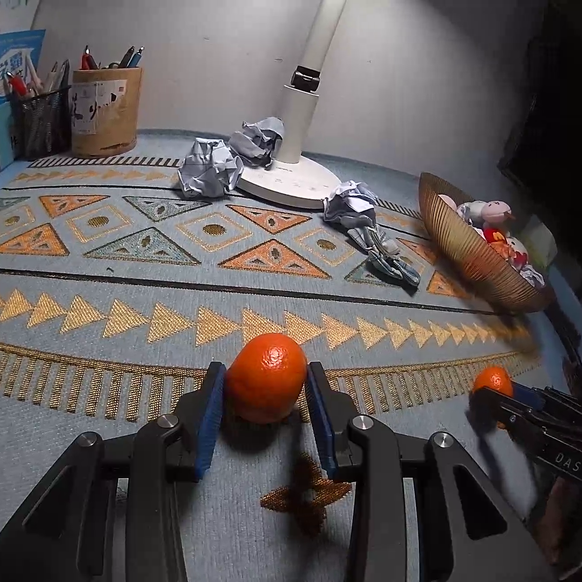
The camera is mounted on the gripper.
Input: If this photo were placed immediately to the left of another photo, would the ribbed bowl at <496, 281> be closer to the join than to this photo's outer edge?
Output: yes
Input: Poking the ribbed bowl at <496, 281> so it moves away from the image's vertical centre line: left or right side?
Output: left
